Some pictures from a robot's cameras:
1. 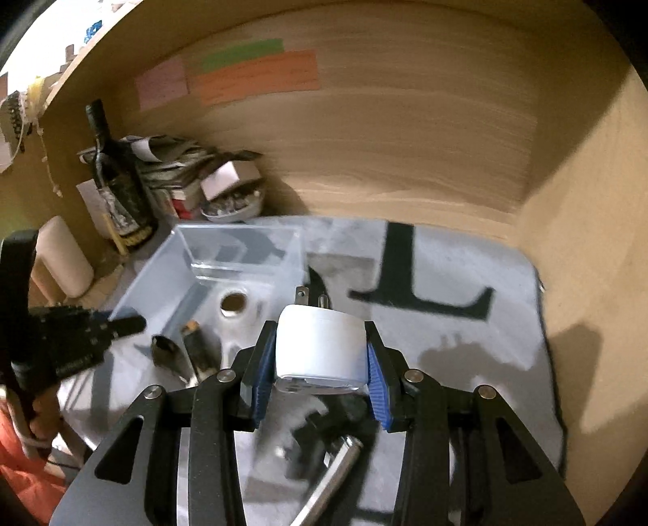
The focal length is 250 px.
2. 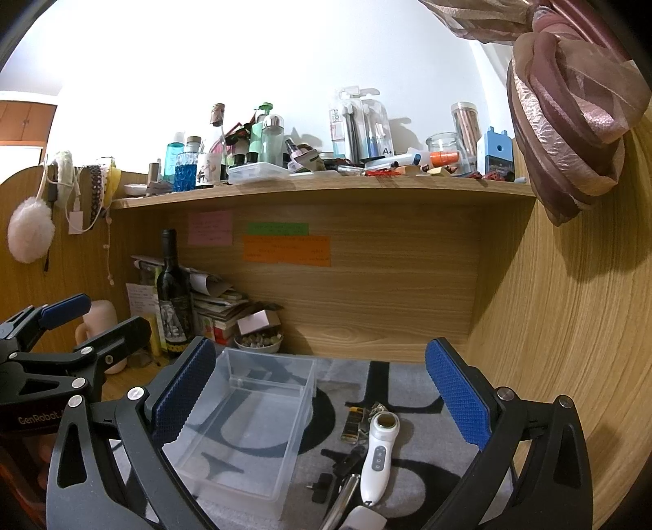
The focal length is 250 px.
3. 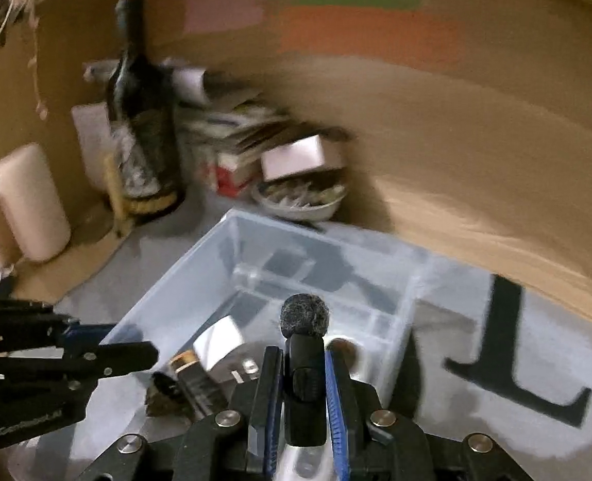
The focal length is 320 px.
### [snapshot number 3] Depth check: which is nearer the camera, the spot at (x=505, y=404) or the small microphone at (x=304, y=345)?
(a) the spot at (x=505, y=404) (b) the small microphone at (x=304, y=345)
b

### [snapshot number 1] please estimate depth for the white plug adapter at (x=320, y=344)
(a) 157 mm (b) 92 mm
b

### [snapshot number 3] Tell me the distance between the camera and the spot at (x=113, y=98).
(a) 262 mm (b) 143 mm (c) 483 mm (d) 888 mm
a

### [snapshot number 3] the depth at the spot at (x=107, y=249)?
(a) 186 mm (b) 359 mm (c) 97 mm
b

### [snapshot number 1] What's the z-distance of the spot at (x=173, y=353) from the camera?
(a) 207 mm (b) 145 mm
a

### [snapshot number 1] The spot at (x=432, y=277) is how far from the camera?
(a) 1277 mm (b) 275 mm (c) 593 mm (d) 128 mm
b

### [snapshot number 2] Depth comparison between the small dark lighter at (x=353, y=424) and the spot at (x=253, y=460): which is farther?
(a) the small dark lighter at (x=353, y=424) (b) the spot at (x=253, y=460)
a

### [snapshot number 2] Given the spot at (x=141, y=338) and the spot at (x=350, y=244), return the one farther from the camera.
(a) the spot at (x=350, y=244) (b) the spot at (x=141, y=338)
a

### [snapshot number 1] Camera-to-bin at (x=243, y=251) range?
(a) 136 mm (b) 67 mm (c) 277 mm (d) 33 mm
c

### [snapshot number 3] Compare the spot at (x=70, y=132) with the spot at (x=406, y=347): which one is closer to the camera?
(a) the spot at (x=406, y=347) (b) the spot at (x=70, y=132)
a

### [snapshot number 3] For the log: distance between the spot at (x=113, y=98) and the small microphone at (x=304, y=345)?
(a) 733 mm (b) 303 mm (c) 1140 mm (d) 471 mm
b

